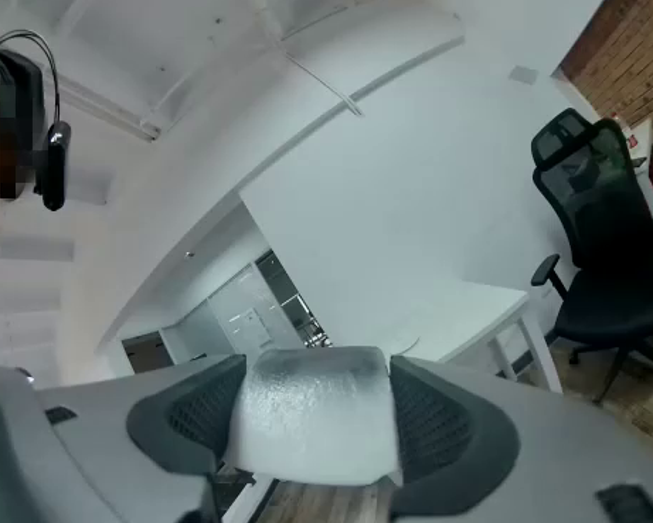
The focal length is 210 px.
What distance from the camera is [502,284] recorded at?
1.185m

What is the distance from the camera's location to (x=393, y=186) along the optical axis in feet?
4.426

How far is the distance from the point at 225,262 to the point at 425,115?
4.164 m

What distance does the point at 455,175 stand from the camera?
1251mm

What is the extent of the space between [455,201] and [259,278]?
3.724 metres

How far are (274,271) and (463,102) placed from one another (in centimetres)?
397.8

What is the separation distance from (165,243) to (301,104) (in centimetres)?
179.9

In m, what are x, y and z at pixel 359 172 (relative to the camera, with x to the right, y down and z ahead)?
(0.229, -0.619, 1.399)

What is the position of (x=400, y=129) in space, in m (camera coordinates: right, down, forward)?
(0.533, -0.936, 1.329)

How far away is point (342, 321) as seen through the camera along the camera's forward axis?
1.421 meters

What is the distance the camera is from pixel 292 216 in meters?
1.507

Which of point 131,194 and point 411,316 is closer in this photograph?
point 411,316

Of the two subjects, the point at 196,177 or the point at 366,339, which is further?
the point at 196,177

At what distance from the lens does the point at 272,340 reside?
4.092m

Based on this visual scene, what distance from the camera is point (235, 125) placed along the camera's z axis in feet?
5.212

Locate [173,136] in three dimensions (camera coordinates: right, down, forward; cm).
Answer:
(-165.4, -134.9, 178.3)

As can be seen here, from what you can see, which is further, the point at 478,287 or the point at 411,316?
the point at 411,316

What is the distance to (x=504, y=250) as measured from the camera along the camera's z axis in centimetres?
117.8

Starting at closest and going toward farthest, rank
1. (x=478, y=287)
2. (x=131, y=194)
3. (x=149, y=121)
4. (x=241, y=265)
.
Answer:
1. (x=478, y=287)
2. (x=149, y=121)
3. (x=131, y=194)
4. (x=241, y=265)

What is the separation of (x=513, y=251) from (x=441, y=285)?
1.840 ft

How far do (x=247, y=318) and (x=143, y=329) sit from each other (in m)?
2.453

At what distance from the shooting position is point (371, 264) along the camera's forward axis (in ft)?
4.537

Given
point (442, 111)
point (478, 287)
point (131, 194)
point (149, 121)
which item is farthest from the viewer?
point (131, 194)
